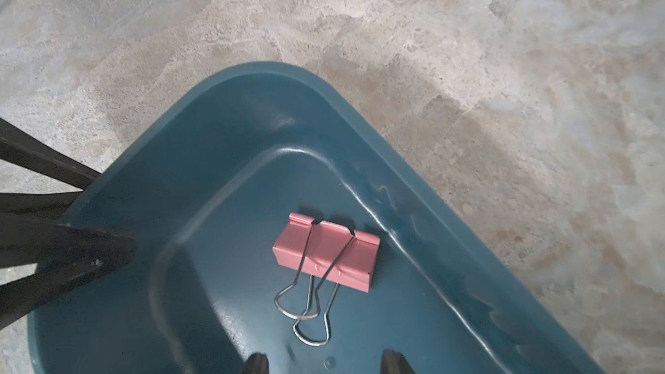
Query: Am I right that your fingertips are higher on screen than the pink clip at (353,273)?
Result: Nope.
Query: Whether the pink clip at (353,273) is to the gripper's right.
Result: Yep.
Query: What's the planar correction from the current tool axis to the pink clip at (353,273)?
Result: Right 13mm; down 21mm.
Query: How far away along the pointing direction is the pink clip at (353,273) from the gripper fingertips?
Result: 61mm.
